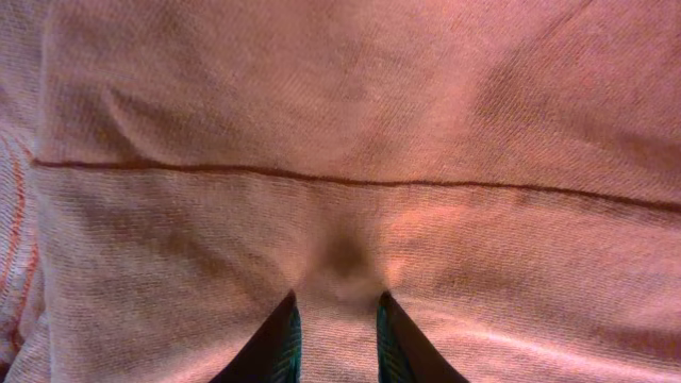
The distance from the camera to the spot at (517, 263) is 10 cm.
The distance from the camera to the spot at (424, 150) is 9 cm.
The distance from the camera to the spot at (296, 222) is 10 cm.
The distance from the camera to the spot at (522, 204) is 9 cm.
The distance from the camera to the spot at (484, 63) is 8 cm.
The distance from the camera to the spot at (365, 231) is 10 cm.
